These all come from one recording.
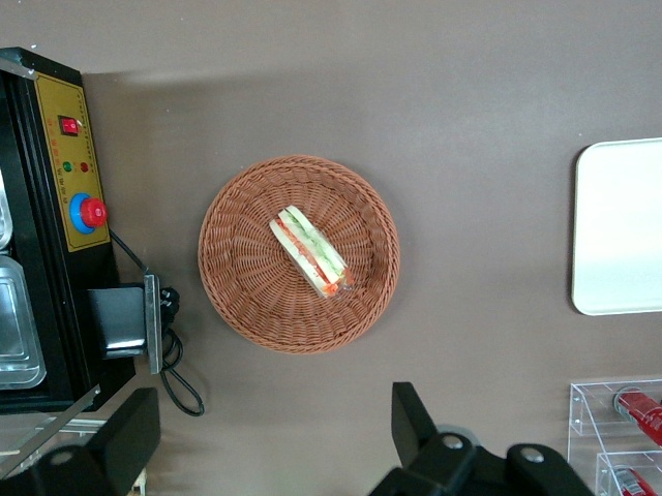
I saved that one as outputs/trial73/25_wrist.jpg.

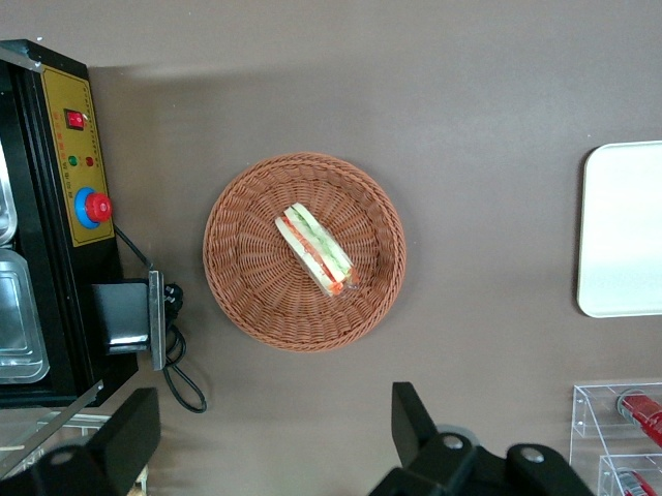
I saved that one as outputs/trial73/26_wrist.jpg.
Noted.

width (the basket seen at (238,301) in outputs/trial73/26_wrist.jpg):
29.3 centimetres
